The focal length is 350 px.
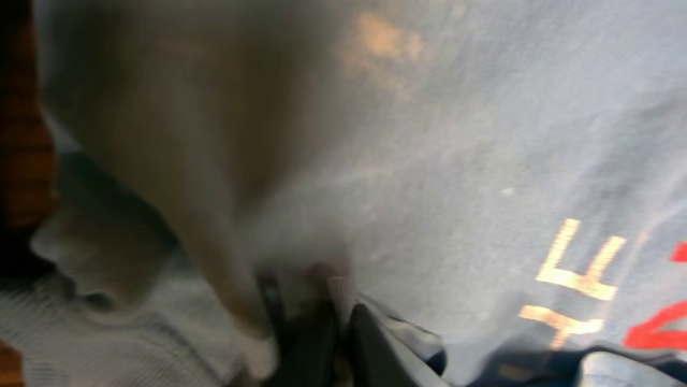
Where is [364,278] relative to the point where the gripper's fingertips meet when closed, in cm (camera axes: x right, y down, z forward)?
(0.7, -0.9, 0.9)

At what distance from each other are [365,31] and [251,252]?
63mm

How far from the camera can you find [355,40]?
3.16 inches

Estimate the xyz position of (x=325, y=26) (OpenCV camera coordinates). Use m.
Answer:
(-0.004, -0.038, 0.078)

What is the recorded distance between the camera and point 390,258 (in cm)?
10.2

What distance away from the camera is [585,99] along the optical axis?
3.56 inches

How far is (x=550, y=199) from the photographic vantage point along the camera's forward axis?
10.1cm

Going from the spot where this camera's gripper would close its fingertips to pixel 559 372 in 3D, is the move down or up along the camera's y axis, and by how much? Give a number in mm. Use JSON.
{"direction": "down", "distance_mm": 31}

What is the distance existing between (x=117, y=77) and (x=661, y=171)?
0.14 meters

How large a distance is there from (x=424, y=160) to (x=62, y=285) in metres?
0.09

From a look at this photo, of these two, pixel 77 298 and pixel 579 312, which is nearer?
pixel 77 298

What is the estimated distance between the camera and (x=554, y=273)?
4.35 inches

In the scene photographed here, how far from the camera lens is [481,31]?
0.268ft

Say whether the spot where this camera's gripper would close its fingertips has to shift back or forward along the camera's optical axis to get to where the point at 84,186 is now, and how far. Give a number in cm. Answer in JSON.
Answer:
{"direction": "back", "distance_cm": 1.8}

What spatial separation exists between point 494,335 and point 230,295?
8.7 centimetres

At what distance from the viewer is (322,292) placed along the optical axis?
104 millimetres

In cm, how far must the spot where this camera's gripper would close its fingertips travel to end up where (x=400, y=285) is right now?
2.2

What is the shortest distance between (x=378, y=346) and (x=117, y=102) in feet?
0.24

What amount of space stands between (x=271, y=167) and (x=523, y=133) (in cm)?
6.7

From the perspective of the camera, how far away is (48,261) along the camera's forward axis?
0.08m

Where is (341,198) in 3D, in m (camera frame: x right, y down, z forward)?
(-0.001, 0.001, 0.094)

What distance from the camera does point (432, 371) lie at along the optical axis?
120mm

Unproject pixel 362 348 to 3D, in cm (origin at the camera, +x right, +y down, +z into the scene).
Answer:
(0.3, 3.0, 6.7)

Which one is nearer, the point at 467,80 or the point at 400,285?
the point at 467,80
